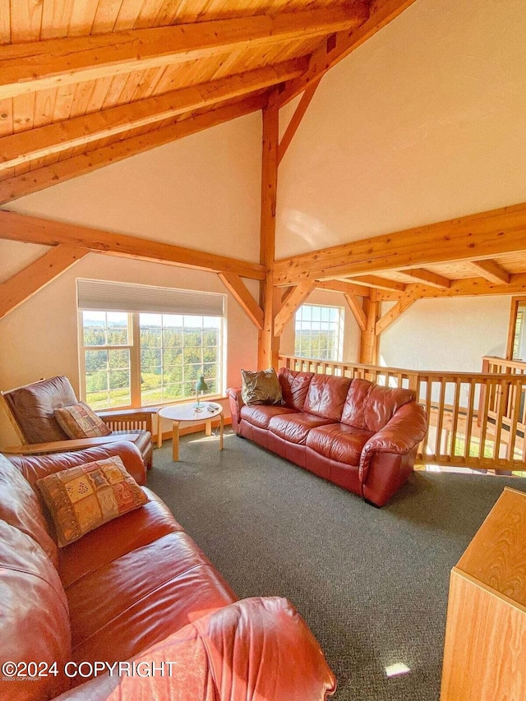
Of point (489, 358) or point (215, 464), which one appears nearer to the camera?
point (215, 464)

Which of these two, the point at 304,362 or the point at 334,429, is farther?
the point at 304,362

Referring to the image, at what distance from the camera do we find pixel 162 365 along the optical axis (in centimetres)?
379

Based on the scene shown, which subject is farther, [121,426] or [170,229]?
[170,229]

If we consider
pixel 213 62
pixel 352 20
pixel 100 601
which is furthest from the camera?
pixel 352 20

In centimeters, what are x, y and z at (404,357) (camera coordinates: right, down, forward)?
(324, 17, 647)

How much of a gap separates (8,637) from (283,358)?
418 cm

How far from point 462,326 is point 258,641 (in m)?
6.36

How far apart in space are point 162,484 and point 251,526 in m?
1.02

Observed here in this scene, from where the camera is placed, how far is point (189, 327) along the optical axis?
4012mm

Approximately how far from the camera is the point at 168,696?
2.11ft

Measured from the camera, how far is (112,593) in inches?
44.8

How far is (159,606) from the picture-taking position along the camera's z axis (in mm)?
1073

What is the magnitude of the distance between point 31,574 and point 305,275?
3.85 meters

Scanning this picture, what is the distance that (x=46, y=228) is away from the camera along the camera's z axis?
276 cm

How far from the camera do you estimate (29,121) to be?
2006mm

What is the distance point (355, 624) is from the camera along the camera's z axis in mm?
1448

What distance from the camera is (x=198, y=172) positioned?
379 centimetres

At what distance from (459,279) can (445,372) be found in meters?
3.33

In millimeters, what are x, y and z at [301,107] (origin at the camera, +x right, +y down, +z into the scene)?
(532, -3389, 3949)

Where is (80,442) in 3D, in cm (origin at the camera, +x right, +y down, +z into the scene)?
(-139, 70, 216)

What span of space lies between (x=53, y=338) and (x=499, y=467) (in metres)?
4.89

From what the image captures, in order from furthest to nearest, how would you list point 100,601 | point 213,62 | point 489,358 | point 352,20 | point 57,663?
point 489,358 → point 352,20 → point 213,62 → point 100,601 → point 57,663
